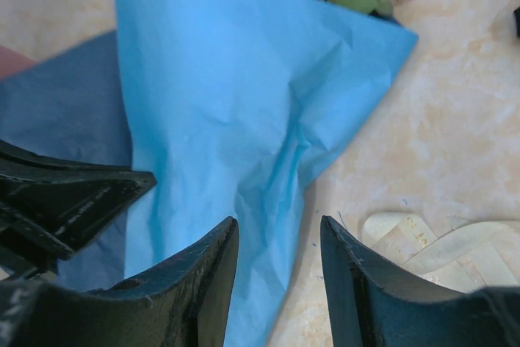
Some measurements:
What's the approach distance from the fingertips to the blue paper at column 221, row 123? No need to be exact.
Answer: 6 inches
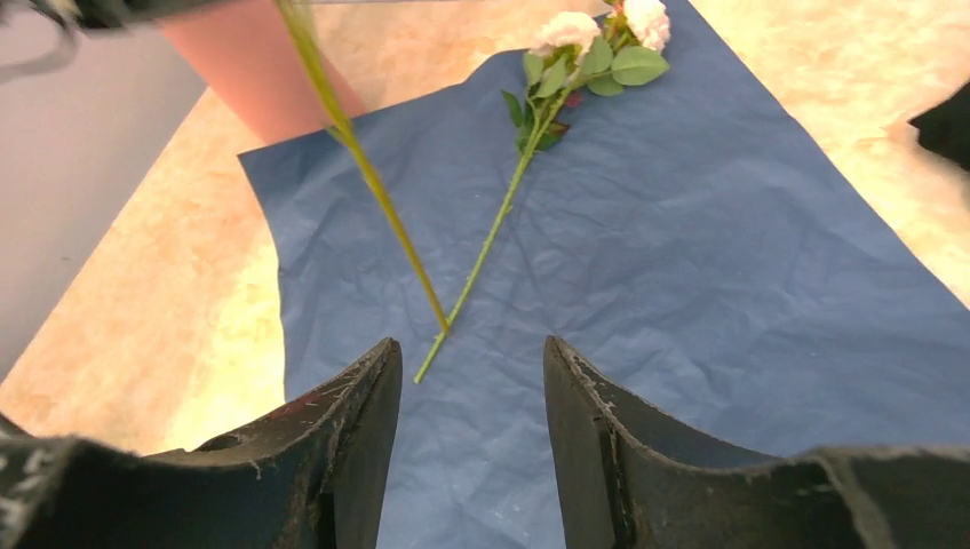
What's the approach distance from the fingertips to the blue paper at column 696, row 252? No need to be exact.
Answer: 8 inches
